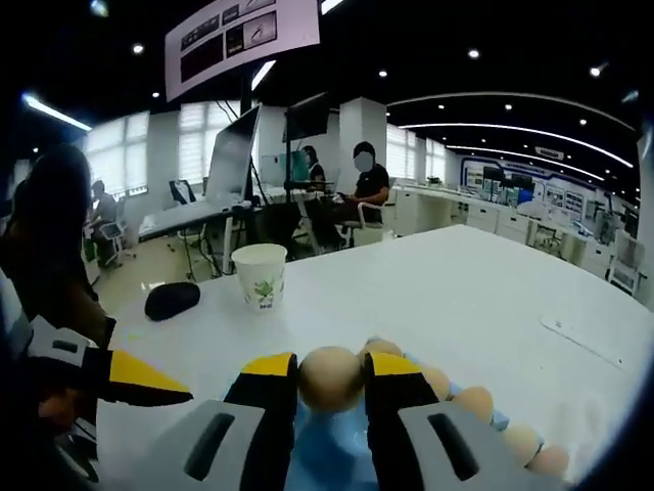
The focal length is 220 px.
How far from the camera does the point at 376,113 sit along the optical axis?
371.0 cm

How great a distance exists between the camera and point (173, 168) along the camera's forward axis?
3.22m

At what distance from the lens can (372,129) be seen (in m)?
3.80

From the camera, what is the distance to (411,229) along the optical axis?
9.839ft

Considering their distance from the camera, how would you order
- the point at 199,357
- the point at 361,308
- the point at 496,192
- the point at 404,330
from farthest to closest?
1. the point at 496,192
2. the point at 361,308
3. the point at 404,330
4. the point at 199,357

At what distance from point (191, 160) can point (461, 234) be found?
461.6cm

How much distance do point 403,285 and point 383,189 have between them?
1761 mm

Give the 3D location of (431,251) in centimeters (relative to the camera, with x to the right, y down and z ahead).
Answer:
(26.7, -0.7, 52.9)

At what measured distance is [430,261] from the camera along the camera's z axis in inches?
18.24

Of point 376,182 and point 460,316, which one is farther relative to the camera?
point 376,182

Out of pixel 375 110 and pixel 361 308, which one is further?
pixel 375 110

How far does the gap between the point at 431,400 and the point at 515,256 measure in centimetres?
70.5

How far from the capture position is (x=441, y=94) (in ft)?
9.26

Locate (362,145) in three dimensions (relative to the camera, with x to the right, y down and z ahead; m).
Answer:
(0.317, -1.091, 1.971)

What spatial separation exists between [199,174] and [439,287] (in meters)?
4.62

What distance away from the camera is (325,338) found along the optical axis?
0.24m

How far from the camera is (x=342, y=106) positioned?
12.724 feet

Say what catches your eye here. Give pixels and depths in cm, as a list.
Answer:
- tabletop (439,297): 31.9 cm
